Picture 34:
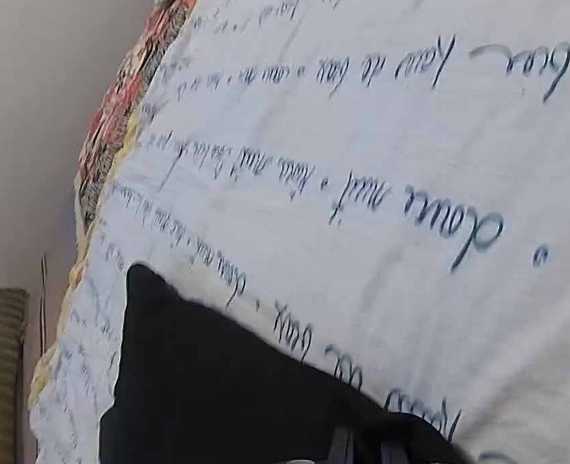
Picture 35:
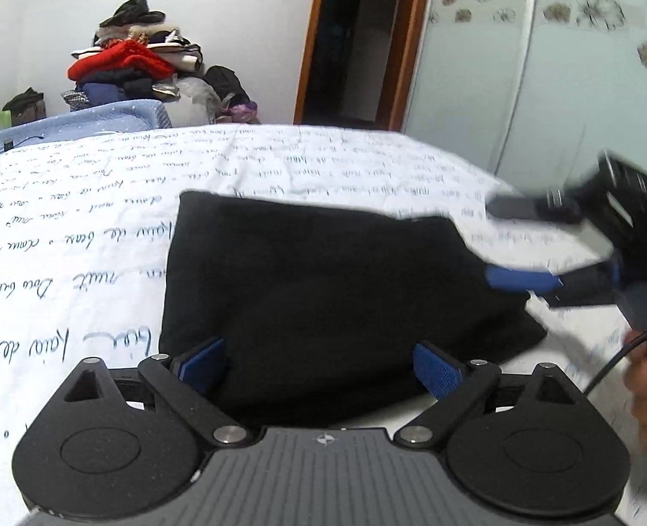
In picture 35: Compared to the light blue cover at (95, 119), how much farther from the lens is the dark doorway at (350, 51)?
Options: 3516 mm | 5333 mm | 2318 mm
2318 mm
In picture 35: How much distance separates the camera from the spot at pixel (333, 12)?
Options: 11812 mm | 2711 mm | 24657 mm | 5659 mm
2711 mm
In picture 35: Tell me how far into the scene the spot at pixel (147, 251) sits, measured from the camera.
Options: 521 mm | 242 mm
242 mm
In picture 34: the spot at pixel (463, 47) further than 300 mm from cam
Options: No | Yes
No
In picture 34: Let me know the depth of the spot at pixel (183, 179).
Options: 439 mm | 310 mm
439 mm
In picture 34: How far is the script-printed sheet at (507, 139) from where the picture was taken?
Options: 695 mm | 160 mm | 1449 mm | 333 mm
160 mm
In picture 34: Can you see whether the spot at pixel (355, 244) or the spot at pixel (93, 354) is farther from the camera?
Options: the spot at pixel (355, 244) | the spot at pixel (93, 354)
the spot at pixel (93, 354)
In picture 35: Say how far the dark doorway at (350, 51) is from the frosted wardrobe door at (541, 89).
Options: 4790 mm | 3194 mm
3194 mm
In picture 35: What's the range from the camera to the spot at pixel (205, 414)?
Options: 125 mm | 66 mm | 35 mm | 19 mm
66 mm
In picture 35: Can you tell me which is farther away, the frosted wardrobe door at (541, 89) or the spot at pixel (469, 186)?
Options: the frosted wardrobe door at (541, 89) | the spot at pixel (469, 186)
the frosted wardrobe door at (541, 89)
